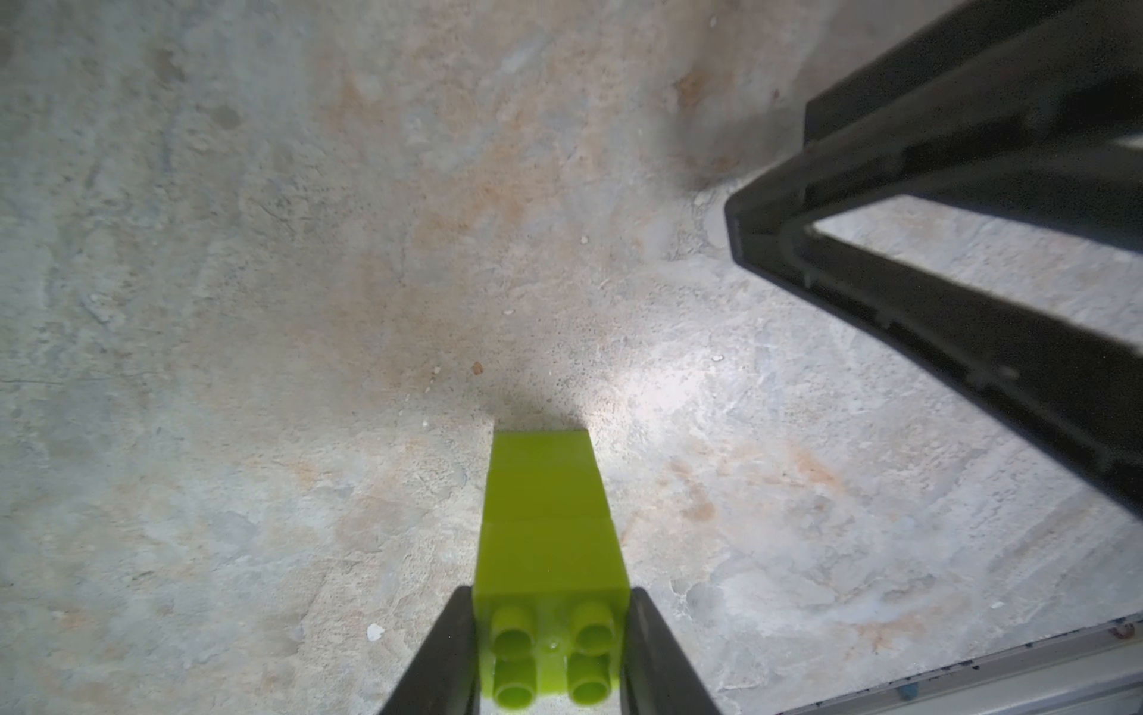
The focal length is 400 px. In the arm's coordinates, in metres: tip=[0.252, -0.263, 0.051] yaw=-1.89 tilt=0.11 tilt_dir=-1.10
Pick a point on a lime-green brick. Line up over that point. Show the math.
Lime-green brick: at (553, 589)
Where the gripper would land: (556, 602)
Offset right in the picture: about -0.001 m
Offset up in the picture: about 0.016 m
Picture right, in the arm's axes = (cos(yaw), sin(yaw)) = (cos(-1.89), sin(-1.89)) = (-0.314, -0.949)
Picture up, in the arm's axes = (-sin(yaw), cos(yaw)) = (0.949, -0.314)
Move = offset right * picture right + offset up * picture up = -0.001 * (-0.314, -0.949) + 0.016 * (0.949, -0.314) = (0.015, -0.004) m
Target = tip + move = (0.252, -0.263) + (0.015, -0.004) = (0.267, -0.267) m
Length of the move = sqrt(0.015^2 + (-0.004)^2) = 0.016 m
Lined up before the move (within 0.02 m)? 0.016 < 0.02, so yes
